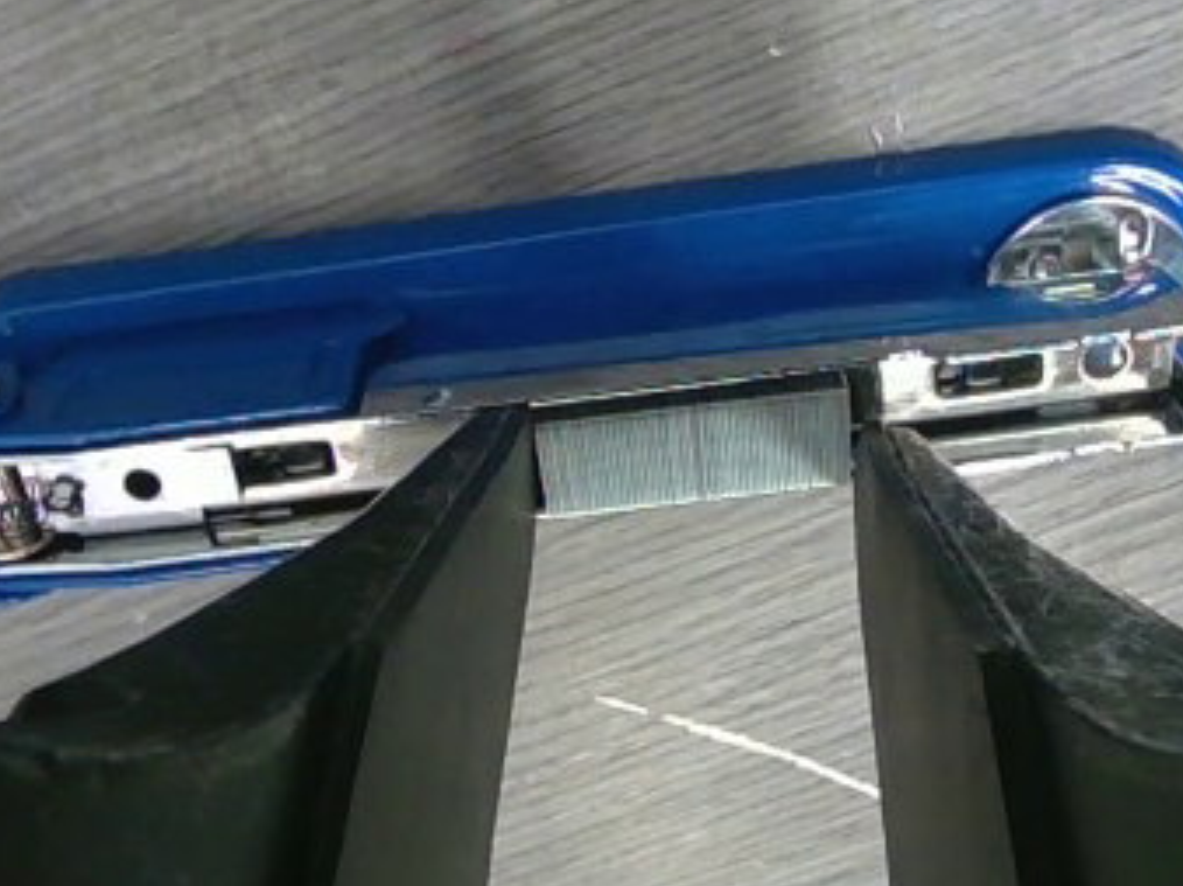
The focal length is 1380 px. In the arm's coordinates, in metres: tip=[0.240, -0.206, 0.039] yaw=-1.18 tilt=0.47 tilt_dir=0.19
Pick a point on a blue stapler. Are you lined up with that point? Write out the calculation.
Blue stapler: pixel (159, 418)
Going straight down, the gripper lands at: (685, 434)
Gap right in the image ≈ -0.056 m
Gap up in the image ≈ 0.003 m
Image right, in the arm's axes = (cos(yaw), sin(yaw)) = (cos(-1.18), sin(-1.18)) = (0.381, -0.925)
Image up, in the arm's axes = (-sin(yaw), cos(yaw)) = (0.925, 0.381)
Move = gap right · image right + gap up · image up = -0.056 · (0.381, -0.925) + 0.003 · (0.925, 0.381) = (-0.019, 0.053) m
Target = tip + move = (0.240, -0.206) + (-0.019, 0.053) = (0.221, -0.153) m
Distance to move = √((-0.019)² + 0.053²) = 0.056 m
Lined up (within 0.02 m)? 0.056 ≥ 0.02, so no
